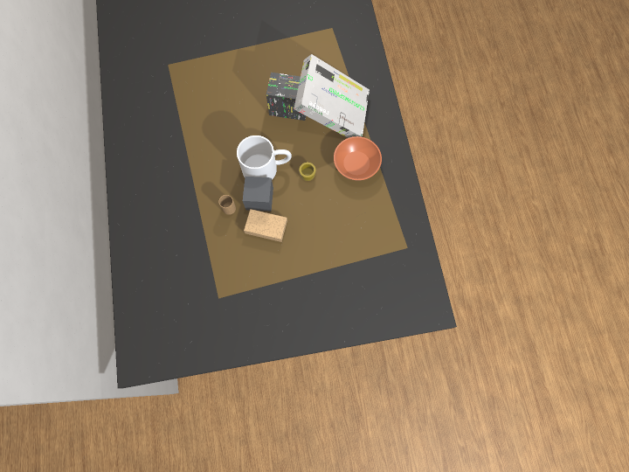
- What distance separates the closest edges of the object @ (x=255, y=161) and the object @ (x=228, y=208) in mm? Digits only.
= 61
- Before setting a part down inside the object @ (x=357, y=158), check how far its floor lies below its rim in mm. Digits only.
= 26
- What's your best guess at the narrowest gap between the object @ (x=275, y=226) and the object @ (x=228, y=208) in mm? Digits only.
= 36
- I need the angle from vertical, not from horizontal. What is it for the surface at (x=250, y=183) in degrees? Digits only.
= 90
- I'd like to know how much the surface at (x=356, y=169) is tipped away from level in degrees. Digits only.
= 0
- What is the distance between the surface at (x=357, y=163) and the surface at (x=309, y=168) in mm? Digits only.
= 111
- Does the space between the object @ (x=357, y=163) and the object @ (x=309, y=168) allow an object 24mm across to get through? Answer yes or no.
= Yes
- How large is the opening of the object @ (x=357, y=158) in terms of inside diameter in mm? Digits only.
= 102
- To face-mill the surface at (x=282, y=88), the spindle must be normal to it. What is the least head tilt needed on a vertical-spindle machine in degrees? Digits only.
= 0
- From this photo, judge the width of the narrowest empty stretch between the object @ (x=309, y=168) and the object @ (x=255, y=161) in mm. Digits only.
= 27
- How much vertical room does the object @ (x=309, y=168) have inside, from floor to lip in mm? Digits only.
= 19
